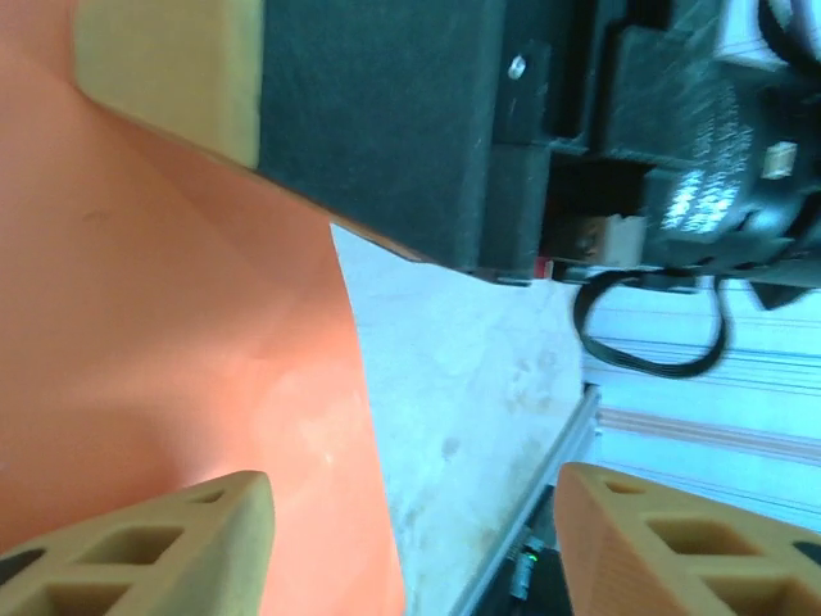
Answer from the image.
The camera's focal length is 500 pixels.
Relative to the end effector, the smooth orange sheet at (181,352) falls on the left.
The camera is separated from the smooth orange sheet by 9.5 cm.
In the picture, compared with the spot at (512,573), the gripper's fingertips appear higher.
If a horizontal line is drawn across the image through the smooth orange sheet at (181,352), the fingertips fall below it.
